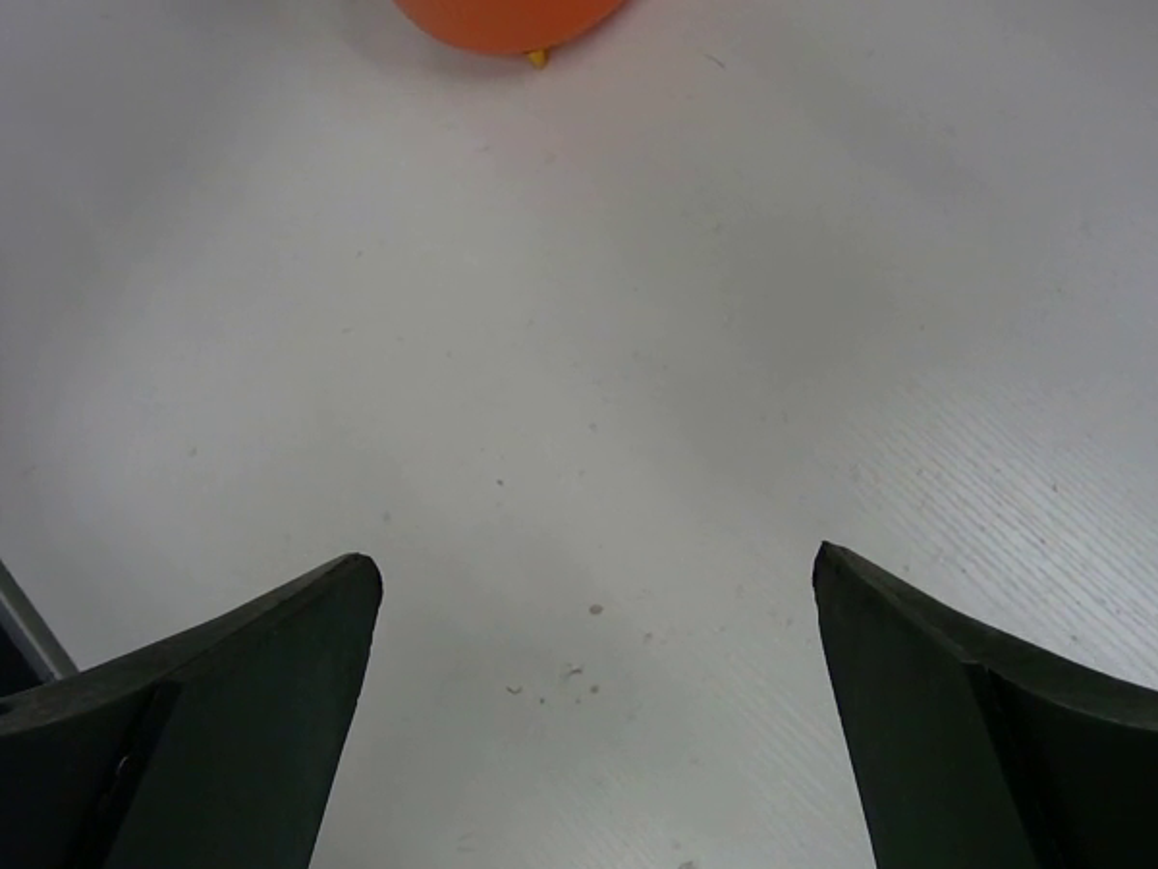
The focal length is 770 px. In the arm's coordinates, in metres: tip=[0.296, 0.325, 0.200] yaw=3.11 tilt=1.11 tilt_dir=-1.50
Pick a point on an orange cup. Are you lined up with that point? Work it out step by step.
Orange cup: pixel (495, 28)
Where the gripper would land if lowered vertically: (698, 605)
Error right in the picture ≈ -0.075 m
Error up in the picture ≈ 0.247 m
Picture right, in the arm's axes = (cos(yaw), sin(yaw)) = (cos(3.11), sin(3.11)) = (-1.000, 0.032)
Picture up, in the arm's axes = (-sin(yaw), cos(yaw)) = (-0.032, -1.000)
Move = error right * picture right + error up * picture up = -0.075 * (-1.000, 0.032) + 0.247 * (-0.032, -1.000) = (0.067, -0.249) m
Goal = tip + move = (0.296, 0.325) + (0.067, -0.249) = (0.363, 0.076) m
Distance to move = sqrt(0.067^2 + (-0.249)^2) = 0.258 m
Lined up (within 0.02 m)? 0.258 >= 0.02, so no
